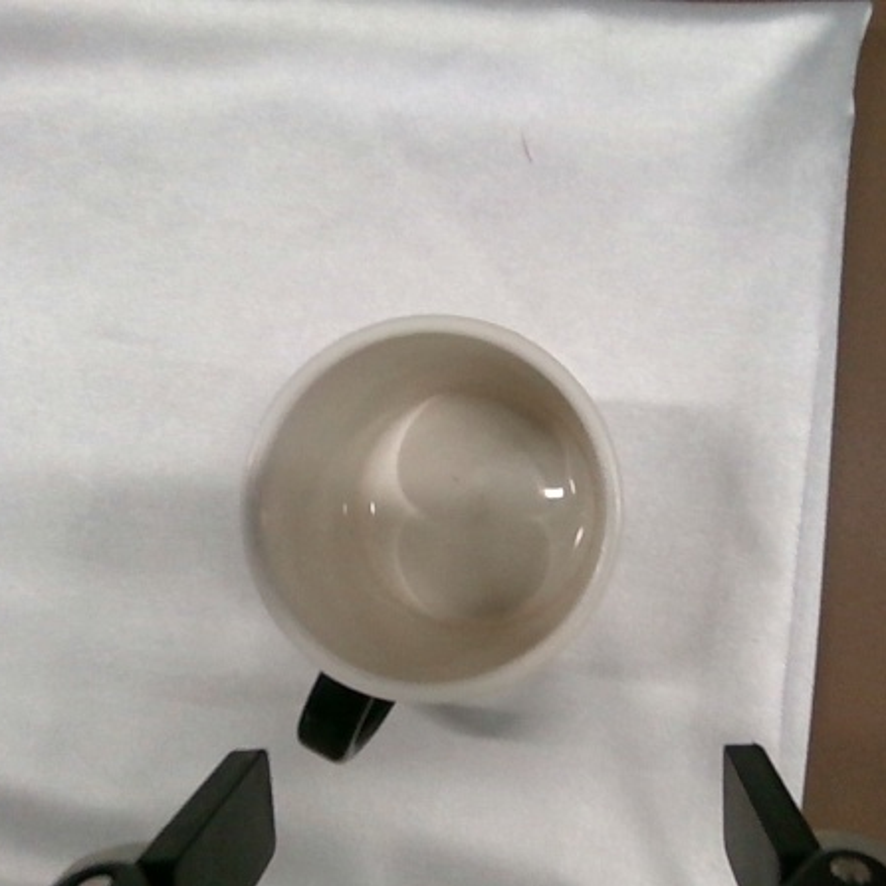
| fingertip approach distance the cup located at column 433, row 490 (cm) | 12 |
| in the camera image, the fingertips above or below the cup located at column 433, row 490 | below |
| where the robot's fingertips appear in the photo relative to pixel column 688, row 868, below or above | above |
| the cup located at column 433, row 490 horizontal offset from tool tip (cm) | 3 left |
